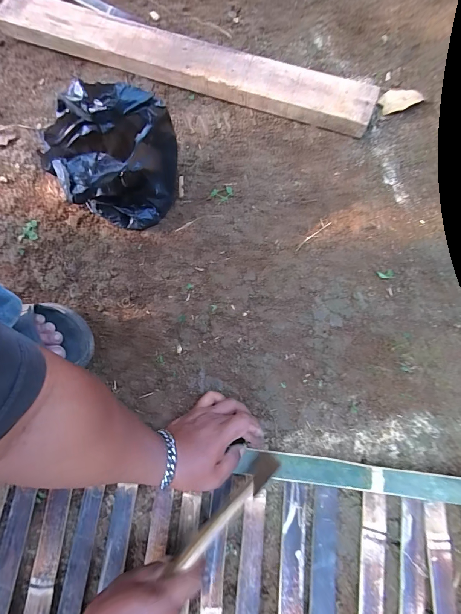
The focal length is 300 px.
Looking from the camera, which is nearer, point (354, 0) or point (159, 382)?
point (159, 382)

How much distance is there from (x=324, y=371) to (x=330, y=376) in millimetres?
11

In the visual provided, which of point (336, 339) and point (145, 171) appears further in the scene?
point (336, 339)

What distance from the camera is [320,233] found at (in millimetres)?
512

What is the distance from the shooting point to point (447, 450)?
1.433 ft

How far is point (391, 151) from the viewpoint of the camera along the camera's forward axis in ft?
1.802

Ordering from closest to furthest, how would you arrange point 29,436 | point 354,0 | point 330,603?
1. point 29,436
2. point 330,603
3. point 354,0

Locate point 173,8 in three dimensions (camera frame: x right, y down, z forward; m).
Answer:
(-0.120, -0.631, 0.633)

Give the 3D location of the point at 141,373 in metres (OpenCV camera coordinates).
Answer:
(-0.136, 0.101, 0.459)

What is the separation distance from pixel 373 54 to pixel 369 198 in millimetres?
326

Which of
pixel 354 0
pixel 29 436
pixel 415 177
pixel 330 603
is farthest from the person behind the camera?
pixel 354 0

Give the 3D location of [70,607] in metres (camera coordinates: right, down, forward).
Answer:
(-0.200, 0.376, 0.375)

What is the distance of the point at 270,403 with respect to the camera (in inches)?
17.59

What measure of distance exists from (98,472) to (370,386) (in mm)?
380

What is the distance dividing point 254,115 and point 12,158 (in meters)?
0.451

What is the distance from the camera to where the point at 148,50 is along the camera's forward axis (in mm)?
547

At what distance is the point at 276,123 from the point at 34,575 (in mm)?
787

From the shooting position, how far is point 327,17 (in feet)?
2.042

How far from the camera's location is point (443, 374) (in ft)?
1.517

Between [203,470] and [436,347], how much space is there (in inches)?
15.65

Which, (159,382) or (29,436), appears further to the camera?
(159,382)

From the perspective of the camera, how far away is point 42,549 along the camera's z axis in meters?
0.396

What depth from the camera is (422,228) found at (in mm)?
519
